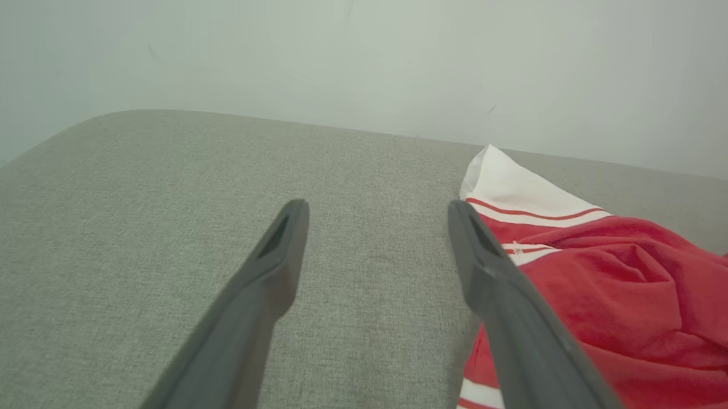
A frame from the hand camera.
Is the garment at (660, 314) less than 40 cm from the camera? yes
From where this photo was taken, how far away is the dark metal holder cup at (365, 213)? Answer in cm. no dark metal holder cup visible
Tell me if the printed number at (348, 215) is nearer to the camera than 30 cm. not in frame
